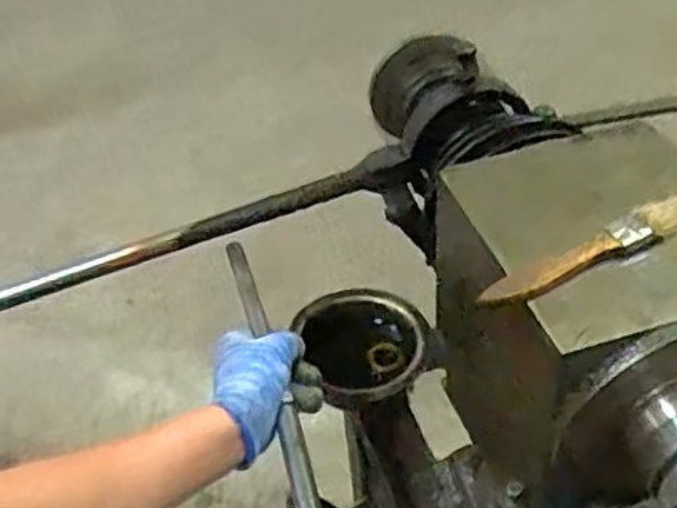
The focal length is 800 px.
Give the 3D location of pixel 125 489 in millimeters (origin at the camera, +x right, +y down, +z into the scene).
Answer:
(-128, 141, 477)

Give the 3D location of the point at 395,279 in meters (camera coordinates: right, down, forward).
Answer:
(0.057, 0.025, 0.796)

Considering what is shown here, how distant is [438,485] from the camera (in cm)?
69.9

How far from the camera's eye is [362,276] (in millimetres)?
786

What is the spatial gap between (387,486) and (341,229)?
0.236 m

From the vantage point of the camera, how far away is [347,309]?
79.5cm

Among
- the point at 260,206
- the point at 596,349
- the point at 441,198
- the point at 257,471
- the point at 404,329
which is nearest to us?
the point at 596,349

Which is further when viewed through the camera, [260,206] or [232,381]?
[260,206]

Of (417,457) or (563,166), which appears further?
(417,457)

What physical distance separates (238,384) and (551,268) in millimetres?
245

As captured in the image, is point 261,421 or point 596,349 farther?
point 261,421

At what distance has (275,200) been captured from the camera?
670mm

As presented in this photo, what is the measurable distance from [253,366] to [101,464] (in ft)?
0.438

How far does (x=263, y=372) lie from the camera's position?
0.578m

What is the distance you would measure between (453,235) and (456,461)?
231 millimetres

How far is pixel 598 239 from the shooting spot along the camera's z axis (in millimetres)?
451

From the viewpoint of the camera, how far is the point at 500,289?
17.23 inches

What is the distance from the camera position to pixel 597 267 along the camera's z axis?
0.453m

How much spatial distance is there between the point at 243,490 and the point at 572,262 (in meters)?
1.159

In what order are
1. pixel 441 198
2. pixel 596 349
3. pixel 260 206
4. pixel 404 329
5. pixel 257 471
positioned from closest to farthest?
pixel 596 349
pixel 441 198
pixel 260 206
pixel 404 329
pixel 257 471

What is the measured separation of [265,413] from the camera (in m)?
0.564

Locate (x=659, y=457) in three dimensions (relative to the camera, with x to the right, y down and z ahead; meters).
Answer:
(0.174, 0.110, 0.428)

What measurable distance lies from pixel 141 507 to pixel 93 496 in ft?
0.129
